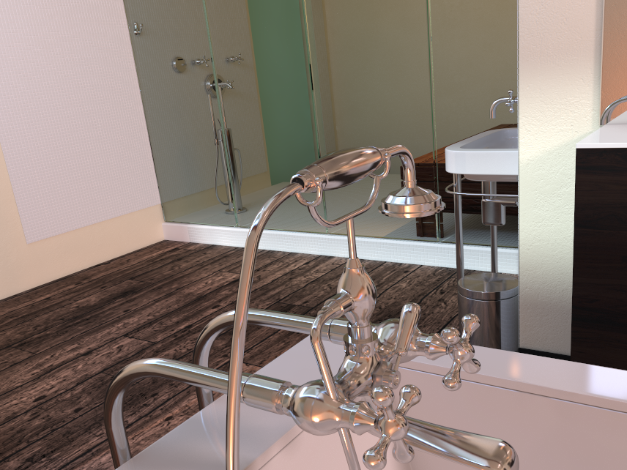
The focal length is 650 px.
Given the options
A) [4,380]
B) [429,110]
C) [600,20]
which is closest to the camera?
[600,20]

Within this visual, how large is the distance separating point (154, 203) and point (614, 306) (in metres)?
3.39

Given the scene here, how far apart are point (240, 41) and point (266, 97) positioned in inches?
13.8

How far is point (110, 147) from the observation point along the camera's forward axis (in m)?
4.12

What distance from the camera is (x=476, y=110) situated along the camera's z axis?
10.3ft

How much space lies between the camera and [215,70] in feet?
12.8

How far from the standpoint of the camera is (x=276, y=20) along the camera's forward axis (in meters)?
3.59

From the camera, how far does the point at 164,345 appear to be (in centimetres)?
276

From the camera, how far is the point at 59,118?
12.5 ft

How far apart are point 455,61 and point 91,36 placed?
2.24m

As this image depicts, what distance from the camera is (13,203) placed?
3.58 metres

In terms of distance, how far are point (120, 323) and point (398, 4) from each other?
6.71 ft

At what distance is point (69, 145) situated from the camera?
3.86 metres

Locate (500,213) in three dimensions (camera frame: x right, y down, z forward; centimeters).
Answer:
(75, -9, 262)

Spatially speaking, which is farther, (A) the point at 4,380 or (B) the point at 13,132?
(B) the point at 13,132

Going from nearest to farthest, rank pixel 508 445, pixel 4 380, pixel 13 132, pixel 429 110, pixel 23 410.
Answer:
pixel 508 445 < pixel 23 410 < pixel 4 380 < pixel 429 110 < pixel 13 132

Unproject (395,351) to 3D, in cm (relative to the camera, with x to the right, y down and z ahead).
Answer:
(8, 11, 63)

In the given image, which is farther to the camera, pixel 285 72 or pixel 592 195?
pixel 285 72

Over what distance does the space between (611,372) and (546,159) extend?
1.22 m

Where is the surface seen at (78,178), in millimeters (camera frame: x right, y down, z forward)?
(-1434, -342, 3927)

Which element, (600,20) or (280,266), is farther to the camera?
(280,266)

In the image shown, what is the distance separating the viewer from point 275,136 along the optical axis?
381 centimetres

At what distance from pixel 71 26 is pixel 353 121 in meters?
1.80
